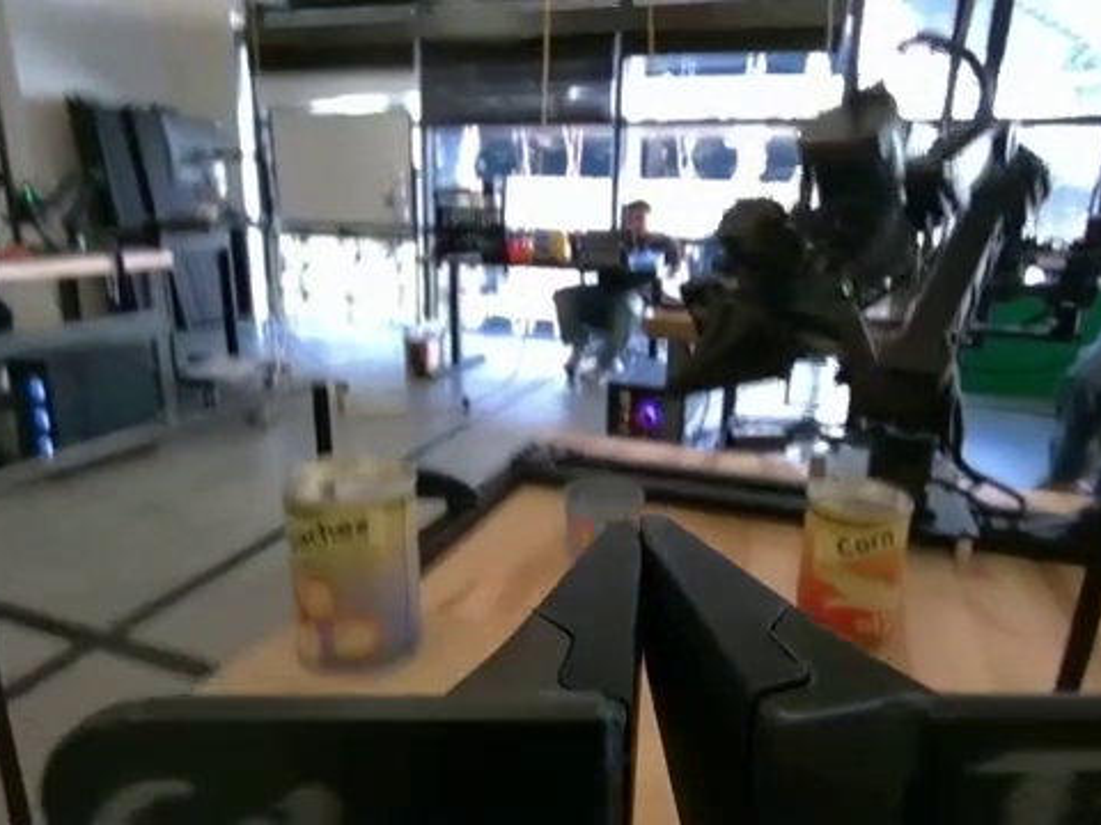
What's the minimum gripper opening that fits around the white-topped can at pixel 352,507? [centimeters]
6.1 centimeters.
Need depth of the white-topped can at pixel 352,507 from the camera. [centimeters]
35.3 centimeters.
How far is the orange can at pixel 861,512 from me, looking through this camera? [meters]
0.465 meters.
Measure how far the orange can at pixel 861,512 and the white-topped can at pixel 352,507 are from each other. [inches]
12.2 inches.
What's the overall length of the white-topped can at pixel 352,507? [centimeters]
10.6 centimeters.
